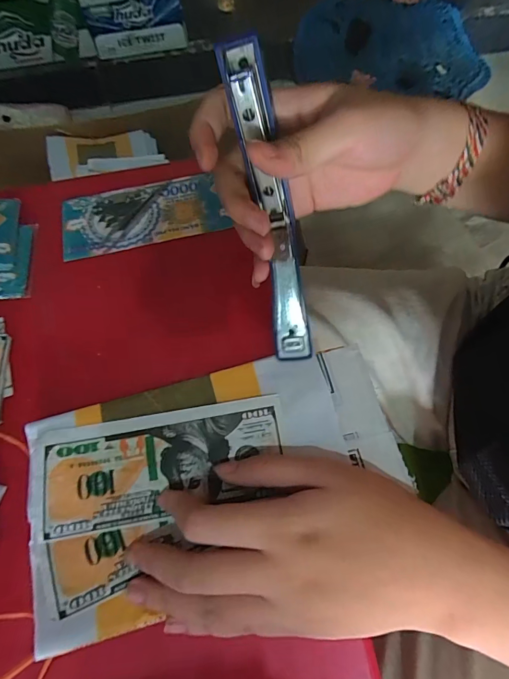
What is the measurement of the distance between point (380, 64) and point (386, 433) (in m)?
1.226

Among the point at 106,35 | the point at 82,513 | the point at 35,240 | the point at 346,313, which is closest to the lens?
the point at 82,513

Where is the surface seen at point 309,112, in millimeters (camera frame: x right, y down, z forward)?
(29, -120, 204)

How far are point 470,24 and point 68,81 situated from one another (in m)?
1.128

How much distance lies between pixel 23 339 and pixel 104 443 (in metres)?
0.107

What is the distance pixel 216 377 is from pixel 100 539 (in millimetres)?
114

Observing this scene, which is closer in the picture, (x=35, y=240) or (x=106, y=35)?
(x=35, y=240)

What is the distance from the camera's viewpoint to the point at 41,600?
20.1cm

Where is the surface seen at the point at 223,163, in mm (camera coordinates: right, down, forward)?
(-17, -98, 215)

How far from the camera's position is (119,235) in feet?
1.008

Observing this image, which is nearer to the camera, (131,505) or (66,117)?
(131,505)

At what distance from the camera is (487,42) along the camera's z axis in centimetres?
110.4

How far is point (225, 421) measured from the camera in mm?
238

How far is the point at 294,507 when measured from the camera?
0.189 meters

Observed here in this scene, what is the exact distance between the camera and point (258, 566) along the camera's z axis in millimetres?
180

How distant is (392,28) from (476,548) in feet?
4.264

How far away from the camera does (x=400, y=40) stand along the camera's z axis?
1.055 metres

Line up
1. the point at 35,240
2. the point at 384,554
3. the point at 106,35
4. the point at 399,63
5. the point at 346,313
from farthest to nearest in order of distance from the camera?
1. the point at 399,63
2. the point at 106,35
3. the point at 346,313
4. the point at 35,240
5. the point at 384,554

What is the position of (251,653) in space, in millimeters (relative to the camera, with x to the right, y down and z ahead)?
(-1, 164, 202)

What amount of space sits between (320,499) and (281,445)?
5.0 cm

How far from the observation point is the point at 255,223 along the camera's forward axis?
20.3cm

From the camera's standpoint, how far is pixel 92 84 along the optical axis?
1094 millimetres

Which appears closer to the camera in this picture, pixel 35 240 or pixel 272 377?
pixel 272 377
